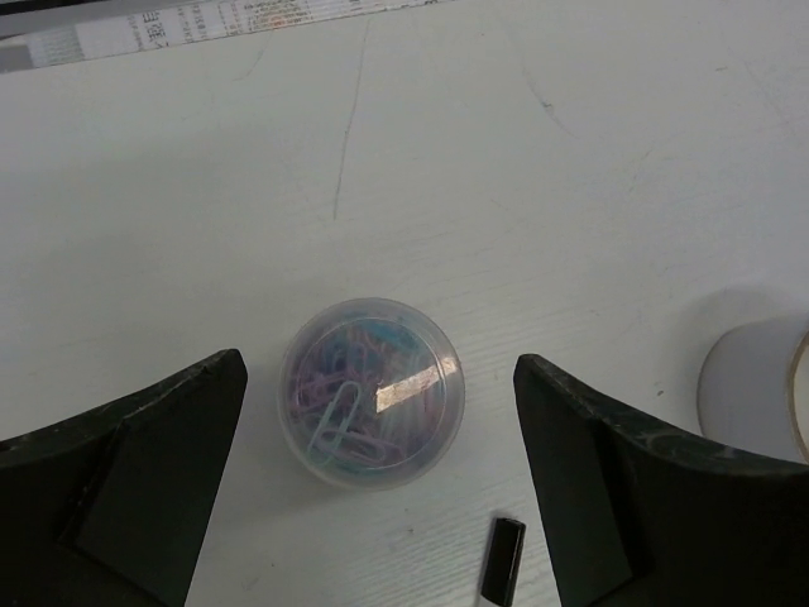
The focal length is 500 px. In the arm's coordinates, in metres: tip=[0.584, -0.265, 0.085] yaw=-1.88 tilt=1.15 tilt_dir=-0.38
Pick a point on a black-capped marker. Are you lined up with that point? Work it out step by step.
Black-capped marker: at (498, 587)
Going straight down, the gripper lands at: (375, 367)
Offset right in the image ~ 0.053 m
Offset up in the image ~ -0.078 m
Image right, in the arm's axes = (cos(yaw), sin(yaw)) = (cos(-1.88), sin(-1.88)) = (-0.304, -0.953)
Image up, in the arm's axes = (-sin(yaw), cos(yaw)) = (0.953, -0.304)
Move = offset right * image right + offset up * image up = 0.053 * (-0.304, -0.953) + (-0.078) * (0.953, -0.304) = (-0.090, -0.027) m
New position = tip + move = (0.584, -0.265) + (-0.090, -0.027) = (0.494, -0.292) m
Length of the move = sqrt((-0.090)**2 + (-0.027)**2) = 0.094 m
Lined up (within 0.02 m)? 0.094 >= 0.02, so no
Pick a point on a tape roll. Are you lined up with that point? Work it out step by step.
Tape roll: at (748, 385)
Going straight down, the gripper lands at: (375, 367)
Offset right in the image ~ 0.153 m
Offset up in the image ~ -0.002 m
Image right, in the arm's axes = (cos(yaw), sin(yaw)) = (cos(-1.88), sin(-1.88)) = (-0.304, -0.953)
Image up, in the arm's axes = (-sin(yaw), cos(yaw)) = (0.953, -0.304)
Move = offset right * image right + offset up * image up = 0.153 * (-0.304, -0.953) + (-0.002) * (0.953, -0.304) = (-0.048, -0.145) m
New position = tip + move = (0.584, -0.265) + (-0.048, -0.145) = (0.536, -0.410) m
Length of the move = sqrt((-0.048)**2 + (-0.145)**2) = 0.153 m
Lined up (within 0.02 m)? 0.153 >= 0.02, so no
